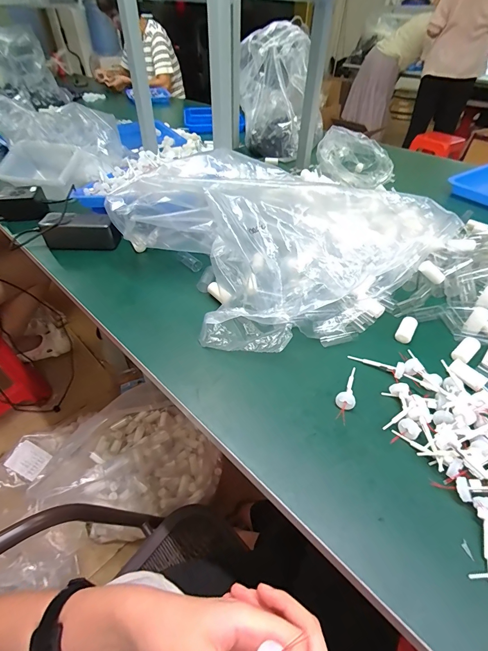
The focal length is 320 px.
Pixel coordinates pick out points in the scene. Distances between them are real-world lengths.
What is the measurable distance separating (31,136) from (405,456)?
977 millimetres

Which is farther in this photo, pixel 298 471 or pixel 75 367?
pixel 75 367

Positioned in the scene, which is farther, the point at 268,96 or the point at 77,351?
the point at 77,351

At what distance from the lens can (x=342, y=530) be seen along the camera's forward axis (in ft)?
0.919

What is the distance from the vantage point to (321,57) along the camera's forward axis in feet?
2.683

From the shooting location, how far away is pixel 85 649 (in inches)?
10.14

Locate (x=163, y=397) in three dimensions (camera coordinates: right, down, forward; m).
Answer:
(-0.178, 0.158, 0.701)

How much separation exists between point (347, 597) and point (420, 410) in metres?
0.260

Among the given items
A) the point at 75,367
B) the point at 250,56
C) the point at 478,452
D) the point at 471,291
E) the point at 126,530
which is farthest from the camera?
the point at 75,367

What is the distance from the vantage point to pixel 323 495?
30.1 cm

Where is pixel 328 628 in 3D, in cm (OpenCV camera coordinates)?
(10.3, 36.9, 38.7)

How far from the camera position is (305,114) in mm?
899

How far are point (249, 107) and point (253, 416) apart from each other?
113.2 centimetres

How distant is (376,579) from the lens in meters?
0.255

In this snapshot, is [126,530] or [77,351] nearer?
[126,530]

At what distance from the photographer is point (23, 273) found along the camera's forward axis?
2.987ft

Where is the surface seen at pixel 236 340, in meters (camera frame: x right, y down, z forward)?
(-0.011, 0.021, 0.443)

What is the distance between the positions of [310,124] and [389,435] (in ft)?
2.952

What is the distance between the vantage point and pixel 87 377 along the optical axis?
4.239 ft

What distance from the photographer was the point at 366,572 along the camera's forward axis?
258 mm

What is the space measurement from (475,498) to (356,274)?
25.9 centimetres

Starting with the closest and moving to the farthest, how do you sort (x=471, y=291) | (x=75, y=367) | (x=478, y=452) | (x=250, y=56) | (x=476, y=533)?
(x=476, y=533), (x=478, y=452), (x=471, y=291), (x=250, y=56), (x=75, y=367)

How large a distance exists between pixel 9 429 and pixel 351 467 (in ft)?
4.000
